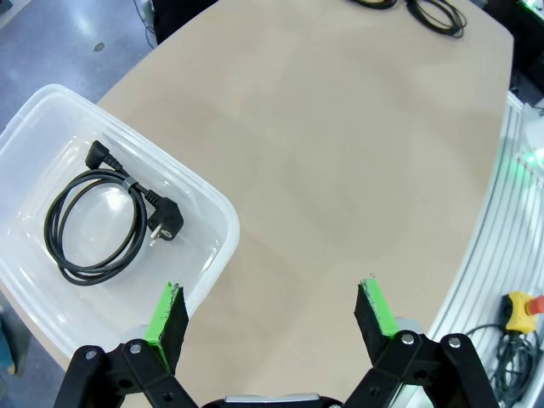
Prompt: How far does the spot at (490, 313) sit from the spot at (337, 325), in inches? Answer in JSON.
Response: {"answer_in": 16.5}

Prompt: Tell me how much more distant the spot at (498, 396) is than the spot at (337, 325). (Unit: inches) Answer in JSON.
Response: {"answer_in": 2.8}

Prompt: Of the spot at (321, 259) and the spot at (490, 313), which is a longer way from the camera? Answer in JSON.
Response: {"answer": "spot at (490, 313)"}

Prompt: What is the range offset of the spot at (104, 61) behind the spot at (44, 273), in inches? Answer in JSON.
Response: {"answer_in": 46.2}

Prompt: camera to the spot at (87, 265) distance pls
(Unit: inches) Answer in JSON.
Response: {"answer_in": 13.5}

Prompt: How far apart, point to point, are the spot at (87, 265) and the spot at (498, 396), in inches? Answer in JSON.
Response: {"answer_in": 30.8}

